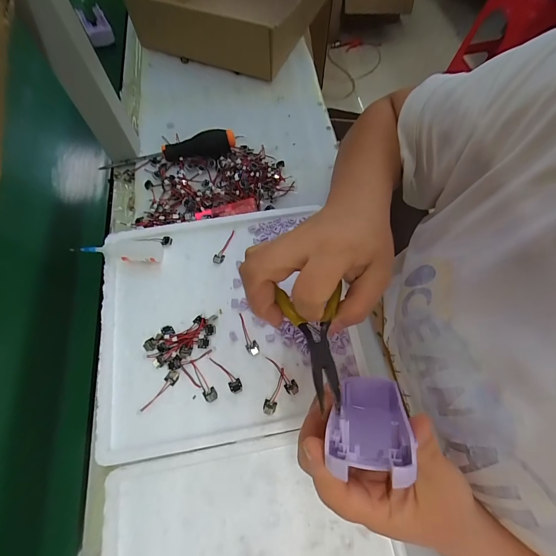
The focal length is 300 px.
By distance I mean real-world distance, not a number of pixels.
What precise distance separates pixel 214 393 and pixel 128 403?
8.6cm

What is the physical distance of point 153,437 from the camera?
0.962 feet

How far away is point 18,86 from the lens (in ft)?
1.14

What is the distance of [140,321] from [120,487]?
155 mm

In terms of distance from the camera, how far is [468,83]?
0.26 meters

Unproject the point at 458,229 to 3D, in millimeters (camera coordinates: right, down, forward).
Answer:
(149, -40, 248)

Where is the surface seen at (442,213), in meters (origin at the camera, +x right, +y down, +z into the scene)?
(0.149, -0.058, 0.274)

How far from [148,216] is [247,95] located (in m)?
0.25

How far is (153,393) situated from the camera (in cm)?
31.1

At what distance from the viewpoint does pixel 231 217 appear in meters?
0.39

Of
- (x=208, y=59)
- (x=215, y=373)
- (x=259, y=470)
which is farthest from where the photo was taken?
(x=208, y=59)

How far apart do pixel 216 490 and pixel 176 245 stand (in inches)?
10.44

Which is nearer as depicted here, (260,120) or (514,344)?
(514,344)

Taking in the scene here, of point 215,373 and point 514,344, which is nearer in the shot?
point 514,344

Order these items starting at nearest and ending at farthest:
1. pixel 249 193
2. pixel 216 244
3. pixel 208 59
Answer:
pixel 216 244
pixel 249 193
pixel 208 59

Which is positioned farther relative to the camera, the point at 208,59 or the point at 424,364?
the point at 208,59

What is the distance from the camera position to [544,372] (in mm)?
186

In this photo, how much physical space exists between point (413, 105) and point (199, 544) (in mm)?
456

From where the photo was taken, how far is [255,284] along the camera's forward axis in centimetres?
19.0

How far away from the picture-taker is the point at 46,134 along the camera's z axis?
39.3 cm

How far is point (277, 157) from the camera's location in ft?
1.48

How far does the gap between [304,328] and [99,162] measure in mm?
416

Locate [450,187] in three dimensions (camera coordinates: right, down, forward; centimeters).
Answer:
(15.3, -8.0, 26.8)
